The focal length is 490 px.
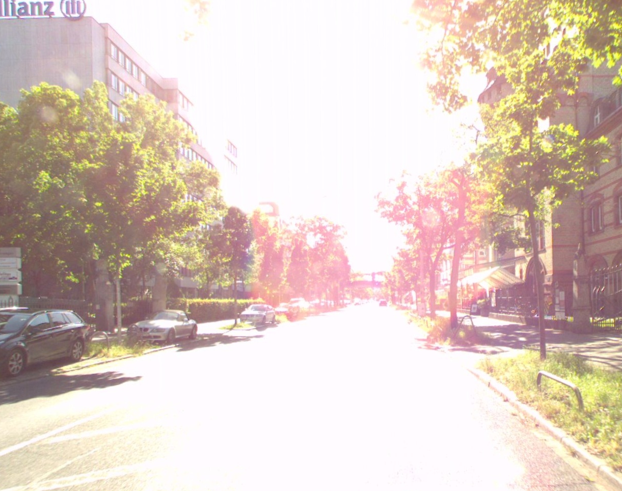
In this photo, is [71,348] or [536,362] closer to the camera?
[536,362]

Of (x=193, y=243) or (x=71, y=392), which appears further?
(x=193, y=243)

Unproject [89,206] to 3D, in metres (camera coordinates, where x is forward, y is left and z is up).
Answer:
(17.60, 7.02, 1.14)

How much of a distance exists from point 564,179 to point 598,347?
476 cm

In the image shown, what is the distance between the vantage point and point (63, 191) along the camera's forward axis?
17.4m

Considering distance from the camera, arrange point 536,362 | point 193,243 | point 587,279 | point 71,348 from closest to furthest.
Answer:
point 536,362 → point 71,348 → point 587,279 → point 193,243

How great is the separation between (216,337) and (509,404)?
1930 centimetres

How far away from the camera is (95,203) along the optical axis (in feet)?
58.0

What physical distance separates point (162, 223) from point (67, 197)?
9.28ft

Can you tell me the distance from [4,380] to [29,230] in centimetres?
2352

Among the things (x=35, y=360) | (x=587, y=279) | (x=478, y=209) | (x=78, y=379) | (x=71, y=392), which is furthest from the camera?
(x=478, y=209)

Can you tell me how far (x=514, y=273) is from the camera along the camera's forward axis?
142 ft

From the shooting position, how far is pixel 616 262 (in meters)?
25.0

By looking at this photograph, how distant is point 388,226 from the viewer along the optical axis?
28.9 metres

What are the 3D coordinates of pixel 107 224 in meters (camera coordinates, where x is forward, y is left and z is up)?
(17.80, 6.58, 0.58)

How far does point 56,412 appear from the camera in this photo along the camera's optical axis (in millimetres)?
7500

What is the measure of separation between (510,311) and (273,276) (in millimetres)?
20353

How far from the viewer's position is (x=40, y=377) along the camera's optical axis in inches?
479

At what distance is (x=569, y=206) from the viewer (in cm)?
2966

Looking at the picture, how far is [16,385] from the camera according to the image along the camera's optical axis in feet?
35.9

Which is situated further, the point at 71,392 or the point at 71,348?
the point at 71,348

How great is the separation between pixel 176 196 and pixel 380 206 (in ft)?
40.5

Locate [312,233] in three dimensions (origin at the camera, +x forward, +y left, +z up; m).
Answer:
(75.72, -0.85, 1.56)
